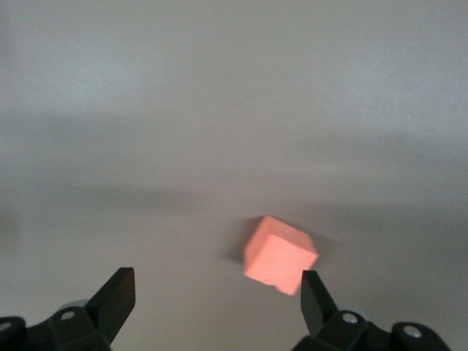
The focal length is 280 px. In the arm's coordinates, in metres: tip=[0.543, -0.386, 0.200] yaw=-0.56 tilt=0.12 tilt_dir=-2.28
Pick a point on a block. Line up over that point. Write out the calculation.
Block: at (278, 251)
Spot straight below the gripper: (231, 194)
Error right in the image ≈ 0.055 m
Error up in the image ≈ -0.053 m
Image right, in the arm's axes = (cos(yaw), sin(yaw)) = (cos(-0.56), sin(-0.56)) = (0.847, -0.531)
Image up, in the arm's axes = (-sin(yaw), cos(yaw)) = (0.531, 0.847)
Move = error right * image right + error up * image up = 0.055 * (0.847, -0.531) + (-0.053) * (0.531, 0.847) = (0.018, -0.074) m
Target = tip + move = (0.543, -0.386) + (0.018, -0.074) = (0.561, -0.460) m
Length of the move = sqrt(0.018^2 + (-0.074)^2) = 0.076 m
Lined up before the move (within 0.02 m)? 0.076 >= 0.02, so no
